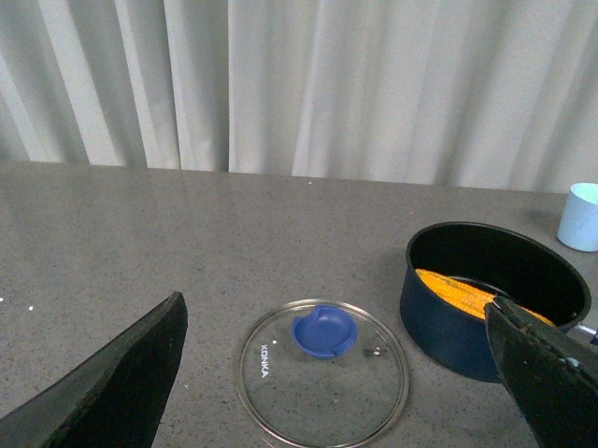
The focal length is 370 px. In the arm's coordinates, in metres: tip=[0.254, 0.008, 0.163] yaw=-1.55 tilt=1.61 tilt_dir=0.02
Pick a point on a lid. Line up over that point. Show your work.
Lid: pixel (322, 373)
Going straight down, the gripper lands: below the image
Error right in the image ≈ 0.023 m
Error up in the image ≈ 0.170 m
Image right, in the arm's axes = (cos(yaw), sin(yaw)) = (cos(-1.55), sin(-1.55)) = (0.021, -1.000)
Image up, in the arm's axes = (-sin(yaw), cos(yaw)) = (1.000, 0.021)
Move = error right × image right + error up × image up = 0.023 × (0.021, -1.000) + 0.170 × (1.000, 0.021) = (0.170, -0.019) m
Target = tip + move = (0.254, 0.008) + (0.170, -0.019) = (0.424, -0.011) m
Distance to move = √(0.170² + (-0.019)²) = 0.171 m
Already lined up (within 0.02 m)? 0.171 ≥ 0.02, so no
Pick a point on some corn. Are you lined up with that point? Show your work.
Corn: pixel (460, 294)
Going straight down, the gripper lands: below the image
Error right in the image ≈ 0.158 m
Error up in the image ≈ 0.215 m
Image right, in the arm's axes = (cos(yaw), sin(yaw)) = (cos(-1.55), sin(-1.55)) = (0.021, -1.000)
Image up, in the arm's axes = (-sin(yaw), cos(yaw)) = (1.000, 0.021)
Move = error right × image right + error up × image up = 0.158 × (0.021, -1.000) + 0.215 × (1.000, 0.021) = (0.218, -0.153) m
Target = tip + move = (0.254, 0.008) + (0.218, -0.153) = (0.472, -0.145) m
Distance to move = √(0.218² + (-0.153)²) = 0.266 m
Lined up (within 0.02 m)? 0.266 ≥ 0.02, so no
